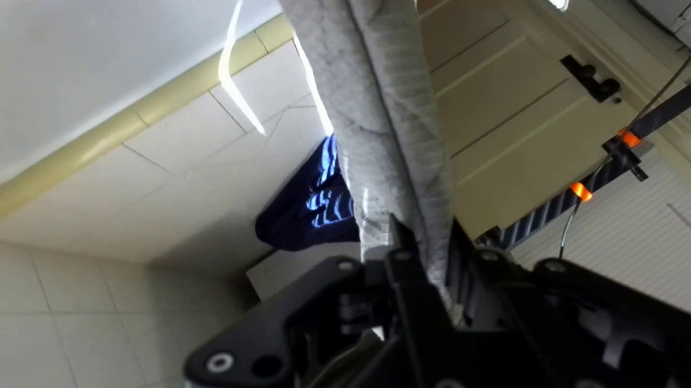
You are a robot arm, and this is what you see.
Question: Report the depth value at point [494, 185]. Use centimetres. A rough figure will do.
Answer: approx. 152 cm

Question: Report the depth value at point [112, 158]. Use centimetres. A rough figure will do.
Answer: approx. 43 cm

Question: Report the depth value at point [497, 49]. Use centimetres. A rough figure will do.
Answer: approx. 169 cm

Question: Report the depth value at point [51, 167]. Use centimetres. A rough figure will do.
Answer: approx. 40 cm

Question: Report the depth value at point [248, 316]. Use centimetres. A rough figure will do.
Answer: approx. 10 cm

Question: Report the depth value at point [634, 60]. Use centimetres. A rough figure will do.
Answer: approx. 147 cm

